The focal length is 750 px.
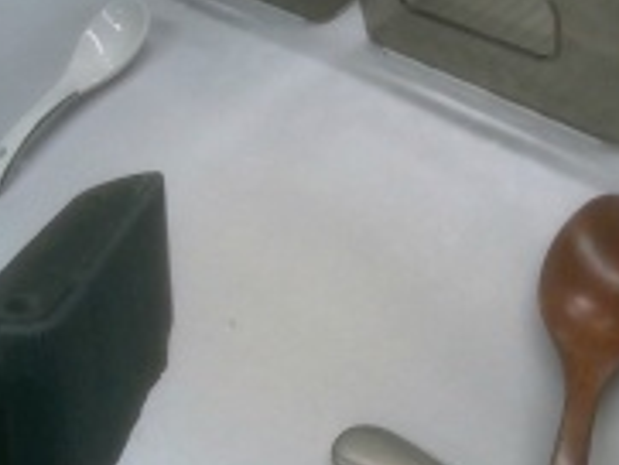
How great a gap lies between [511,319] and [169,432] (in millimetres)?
119

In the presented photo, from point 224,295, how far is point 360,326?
0.182 ft

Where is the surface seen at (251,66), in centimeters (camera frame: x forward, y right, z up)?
(37.9, -3.0, 8.6)

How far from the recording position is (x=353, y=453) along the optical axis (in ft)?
0.733

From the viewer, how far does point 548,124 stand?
0.303 meters

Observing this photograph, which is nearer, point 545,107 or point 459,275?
point 459,275

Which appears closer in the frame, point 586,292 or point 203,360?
point 586,292

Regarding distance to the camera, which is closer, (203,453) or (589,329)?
(589,329)

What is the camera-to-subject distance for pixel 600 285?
228 millimetres

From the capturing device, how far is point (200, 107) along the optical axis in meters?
0.367

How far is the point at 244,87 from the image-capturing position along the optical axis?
1.209 feet

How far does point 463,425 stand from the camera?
23.0cm

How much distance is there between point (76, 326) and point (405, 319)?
7.80 inches

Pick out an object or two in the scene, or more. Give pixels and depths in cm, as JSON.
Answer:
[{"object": "glossy brown wooden spoon", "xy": [589, 323], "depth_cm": 22.3}]

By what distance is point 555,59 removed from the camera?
27.6 cm

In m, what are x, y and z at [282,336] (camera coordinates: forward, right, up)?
(0.267, -0.009, -0.036)

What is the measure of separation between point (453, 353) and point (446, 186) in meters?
0.076

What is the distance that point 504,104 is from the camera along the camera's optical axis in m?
0.317
